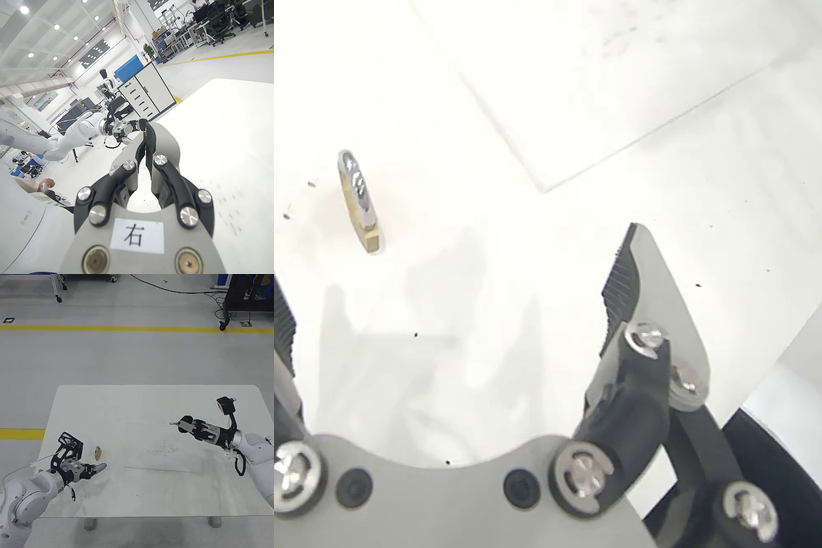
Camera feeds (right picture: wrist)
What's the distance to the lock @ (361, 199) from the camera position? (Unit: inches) 7
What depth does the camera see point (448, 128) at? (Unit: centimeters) 24
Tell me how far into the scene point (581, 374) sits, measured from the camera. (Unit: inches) 10
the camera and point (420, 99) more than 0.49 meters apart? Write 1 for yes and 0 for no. 0
